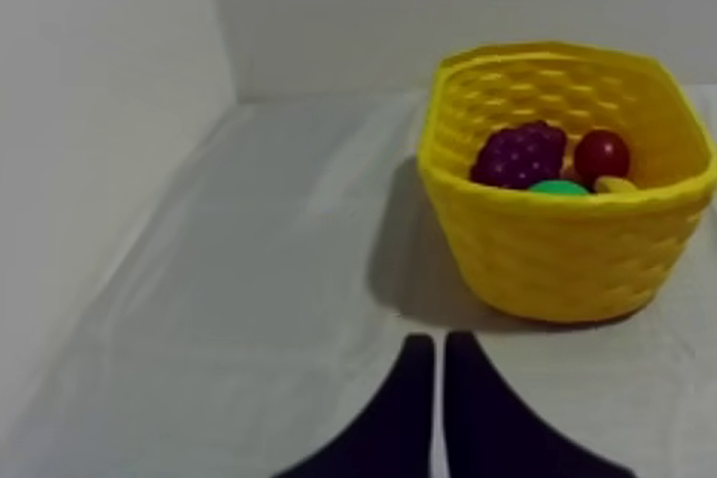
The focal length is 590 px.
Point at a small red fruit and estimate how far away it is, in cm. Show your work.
Position in the image: (600, 154)
Endpoints: (574, 169), (626, 145)
Size in pixels = √((626 - 574)² + (169 - 145)²) = 57 px
Actual size ≈ 4.7 cm
Depth = focal length · actual size / size in pixels = 590 · 4.7 / 57 = 48.6 cm
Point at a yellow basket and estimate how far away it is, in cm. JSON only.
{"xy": [567, 253], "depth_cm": 30.1}
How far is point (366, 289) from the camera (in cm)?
40.9
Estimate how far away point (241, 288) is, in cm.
43.0
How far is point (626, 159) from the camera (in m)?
0.457
